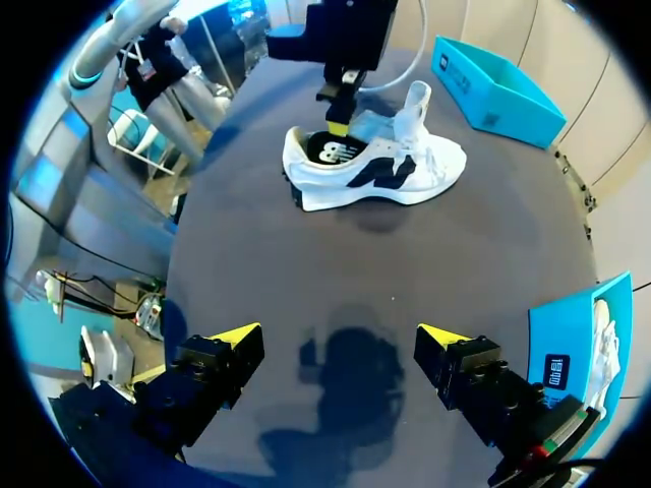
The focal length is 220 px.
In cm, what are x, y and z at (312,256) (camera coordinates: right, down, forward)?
(-3.9, 0.9, 30.3)

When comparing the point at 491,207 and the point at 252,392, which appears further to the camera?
the point at 491,207

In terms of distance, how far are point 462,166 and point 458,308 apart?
221 millimetres

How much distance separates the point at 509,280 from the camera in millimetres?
266

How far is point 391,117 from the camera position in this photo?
0.390 metres

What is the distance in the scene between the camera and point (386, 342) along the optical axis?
25.8 cm

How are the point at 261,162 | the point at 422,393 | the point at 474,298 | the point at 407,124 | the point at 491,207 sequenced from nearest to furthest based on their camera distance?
the point at 407,124 → the point at 422,393 → the point at 474,298 → the point at 491,207 → the point at 261,162

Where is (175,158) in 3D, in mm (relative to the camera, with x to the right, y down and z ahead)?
(-1662, -931, 1539)

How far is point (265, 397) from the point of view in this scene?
241mm

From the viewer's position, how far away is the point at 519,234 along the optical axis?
288mm

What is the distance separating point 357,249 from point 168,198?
190.1cm

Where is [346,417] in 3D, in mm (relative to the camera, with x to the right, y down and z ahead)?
(9, 228, 227)

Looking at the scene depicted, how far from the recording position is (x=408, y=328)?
0.261 meters

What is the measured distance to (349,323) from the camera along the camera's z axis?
27.0 centimetres

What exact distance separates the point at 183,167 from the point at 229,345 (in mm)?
2135

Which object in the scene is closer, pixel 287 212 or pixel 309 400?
pixel 309 400

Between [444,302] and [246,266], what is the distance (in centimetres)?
29.4

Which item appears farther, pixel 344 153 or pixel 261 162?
pixel 261 162

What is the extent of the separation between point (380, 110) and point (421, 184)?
24.8cm

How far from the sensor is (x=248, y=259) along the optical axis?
0.308 meters

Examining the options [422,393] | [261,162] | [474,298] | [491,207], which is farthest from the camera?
[261,162]

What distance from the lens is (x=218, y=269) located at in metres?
0.307

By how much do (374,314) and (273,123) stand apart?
0.446 metres
